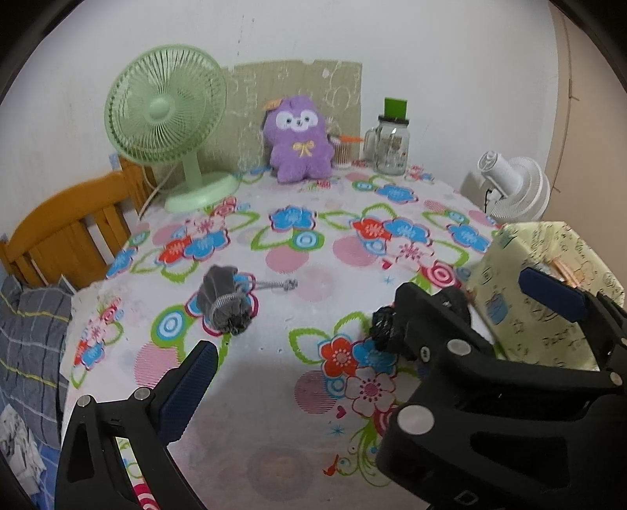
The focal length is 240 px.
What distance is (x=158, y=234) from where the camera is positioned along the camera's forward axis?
358 mm

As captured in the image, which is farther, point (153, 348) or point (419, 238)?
point (419, 238)

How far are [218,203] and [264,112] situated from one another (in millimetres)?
265

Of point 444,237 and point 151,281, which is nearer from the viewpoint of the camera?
point 151,281

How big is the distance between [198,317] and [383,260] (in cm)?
22.5

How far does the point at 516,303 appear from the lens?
16.2 centimetres

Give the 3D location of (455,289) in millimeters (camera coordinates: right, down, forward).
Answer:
(130, 14, 198)

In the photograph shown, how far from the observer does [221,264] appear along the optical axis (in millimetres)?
293

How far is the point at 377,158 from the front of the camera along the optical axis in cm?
50.5

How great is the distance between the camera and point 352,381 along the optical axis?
0.181 m

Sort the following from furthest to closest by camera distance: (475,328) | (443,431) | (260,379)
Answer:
(475,328)
(260,379)
(443,431)

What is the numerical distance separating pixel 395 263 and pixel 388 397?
0.166m

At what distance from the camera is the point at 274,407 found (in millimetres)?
167

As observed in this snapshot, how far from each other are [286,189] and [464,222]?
13.59 inches

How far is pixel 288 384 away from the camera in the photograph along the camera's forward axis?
18.2cm

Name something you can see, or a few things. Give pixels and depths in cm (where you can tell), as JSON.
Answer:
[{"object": "green fan", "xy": [169, 114], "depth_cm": 25.4}, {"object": "grey drawstring pouch", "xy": [223, 302], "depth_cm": 19.6}, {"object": "glass jar", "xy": [390, 149]}, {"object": "wooden chair", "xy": [67, 232]}, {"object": "purple plush toy", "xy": [300, 141], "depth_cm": 44.1}]

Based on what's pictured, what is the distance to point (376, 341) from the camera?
17.5cm

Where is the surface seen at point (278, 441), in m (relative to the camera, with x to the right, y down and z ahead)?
(-0.028, 0.124, 0.146)
